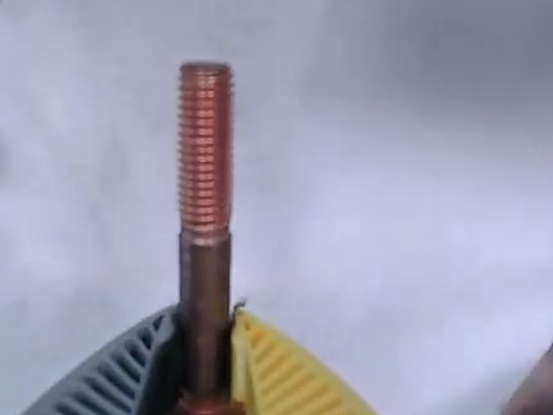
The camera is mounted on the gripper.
Distance between the surface at 193,308 and the copper bolt near 206,171 please
Measure in centimeters. Format: JSON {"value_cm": 3.0}
Along the viewing direction, how far away is the copper bolt near 206,171? Measure in centimeters. Format: JSON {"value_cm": 10.8}
Depth of the surface at 213,3 from the viewer? Measure in centimeters. Format: JSON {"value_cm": 16.1}
